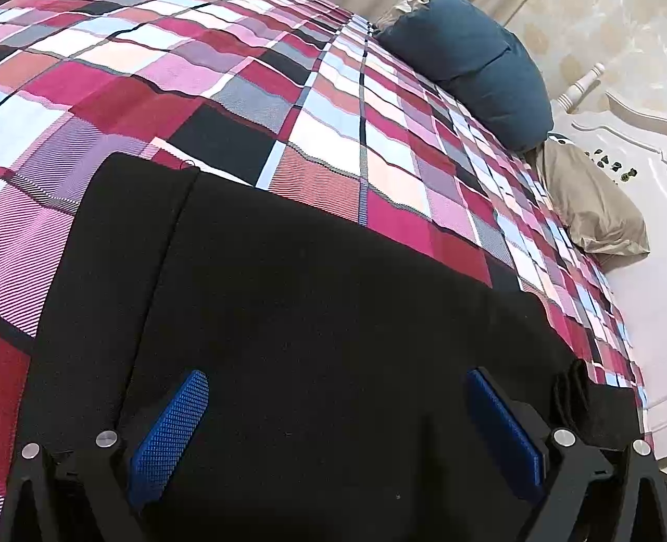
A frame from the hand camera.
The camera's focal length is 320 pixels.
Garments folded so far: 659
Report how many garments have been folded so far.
So far, 659 garments have been folded.
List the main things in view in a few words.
Checkered bedspread, black cloth, dark blue pillow, beige pillow or bag, white bed frame, gripper fingers
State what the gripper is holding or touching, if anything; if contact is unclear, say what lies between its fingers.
Black fabric lies between the fingers; contact is unclear
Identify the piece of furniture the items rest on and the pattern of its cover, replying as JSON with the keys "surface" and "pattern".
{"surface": "bed", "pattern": "multicolored checks"}
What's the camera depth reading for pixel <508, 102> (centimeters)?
Estimated at 65.6 centimetres.
